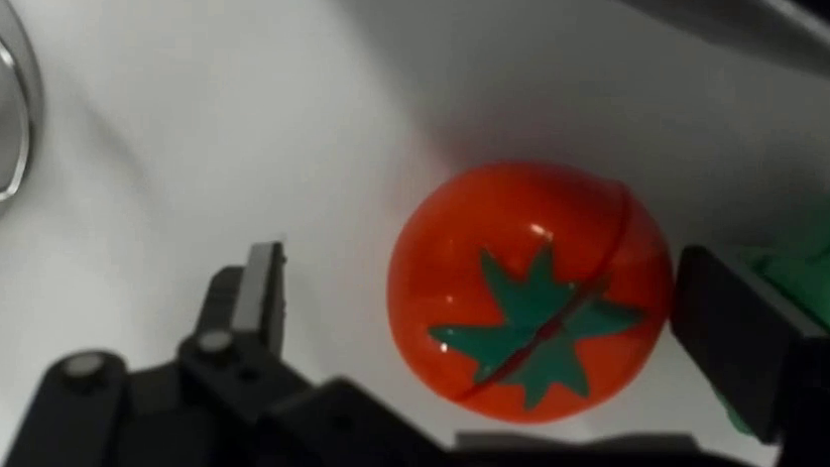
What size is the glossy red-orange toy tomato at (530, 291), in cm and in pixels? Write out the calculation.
Physical span ~ 5.5 cm
Edges: (395, 250), (660, 332)
Span in pixels = sqrt((660 - 395)**2 + (332 - 250)**2) = 277 px
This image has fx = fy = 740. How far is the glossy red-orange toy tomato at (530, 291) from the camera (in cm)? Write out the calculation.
Distance from the camera = focal length * physical span / span in pixels = 740 * 5.5 / 277 = 14.7 cm
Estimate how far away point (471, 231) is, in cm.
14.8
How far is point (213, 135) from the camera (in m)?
0.187
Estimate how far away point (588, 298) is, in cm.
14.2
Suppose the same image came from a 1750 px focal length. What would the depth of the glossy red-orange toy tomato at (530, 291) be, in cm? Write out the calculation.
Distance from the camera = focal length * physical span / span in pixels = 1750 * 5.5 / 277 = 34.7 cm
